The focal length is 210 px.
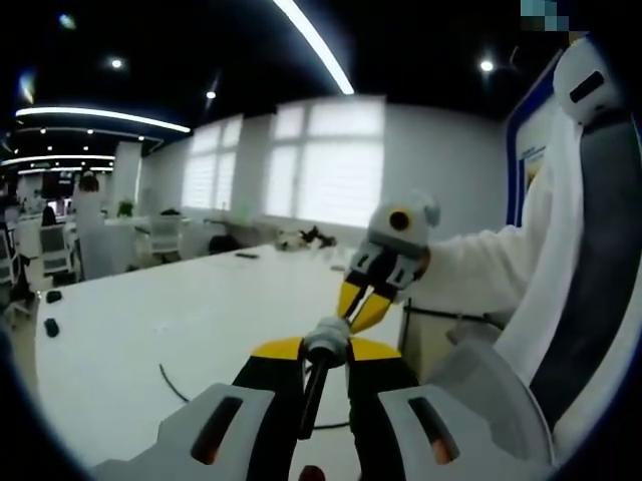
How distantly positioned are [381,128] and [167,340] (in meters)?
2.634

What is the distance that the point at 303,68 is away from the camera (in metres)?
2.155

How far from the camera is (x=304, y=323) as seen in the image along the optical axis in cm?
65.3

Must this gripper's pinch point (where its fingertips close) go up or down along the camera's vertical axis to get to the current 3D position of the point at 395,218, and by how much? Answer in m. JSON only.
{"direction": "up", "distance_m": 0.086}

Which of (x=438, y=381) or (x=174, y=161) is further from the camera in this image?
(x=174, y=161)

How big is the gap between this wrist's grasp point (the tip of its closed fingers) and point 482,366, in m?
0.247

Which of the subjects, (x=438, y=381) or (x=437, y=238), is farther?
(x=437, y=238)

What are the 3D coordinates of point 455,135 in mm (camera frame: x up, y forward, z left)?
(1220, 1862, -1520)

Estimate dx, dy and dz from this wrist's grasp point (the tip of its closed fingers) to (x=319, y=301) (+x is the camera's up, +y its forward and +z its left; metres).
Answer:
(-0.182, 0.721, 0.020)

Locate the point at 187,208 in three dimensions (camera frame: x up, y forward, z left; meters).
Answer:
(0.640, 3.468, 2.644)

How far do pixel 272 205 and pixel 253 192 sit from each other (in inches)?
15.50

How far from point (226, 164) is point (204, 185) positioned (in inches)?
25.01

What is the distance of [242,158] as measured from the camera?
2.902 meters

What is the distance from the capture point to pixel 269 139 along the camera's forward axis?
270.7cm

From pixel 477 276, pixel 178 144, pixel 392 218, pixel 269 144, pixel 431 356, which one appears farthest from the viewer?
pixel 178 144

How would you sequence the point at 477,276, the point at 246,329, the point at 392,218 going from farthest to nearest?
1. the point at 246,329
2. the point at 477,276
3. the point at 392,218

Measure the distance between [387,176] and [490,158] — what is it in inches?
51.45

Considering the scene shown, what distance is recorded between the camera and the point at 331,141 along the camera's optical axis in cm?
241.7

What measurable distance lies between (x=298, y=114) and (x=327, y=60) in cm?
119.0

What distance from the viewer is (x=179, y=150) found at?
11.374ft

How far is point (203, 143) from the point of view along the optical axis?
125.31 inches

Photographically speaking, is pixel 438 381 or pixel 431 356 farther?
pixel 431 356

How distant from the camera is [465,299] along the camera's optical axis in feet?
0.924

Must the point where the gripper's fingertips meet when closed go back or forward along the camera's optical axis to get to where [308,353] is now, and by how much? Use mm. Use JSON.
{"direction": "back", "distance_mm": 22}

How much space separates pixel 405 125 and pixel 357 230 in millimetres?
1399

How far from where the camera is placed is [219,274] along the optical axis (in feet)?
3.198

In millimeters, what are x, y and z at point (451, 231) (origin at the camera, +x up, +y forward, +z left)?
(110, 2044, -1423)
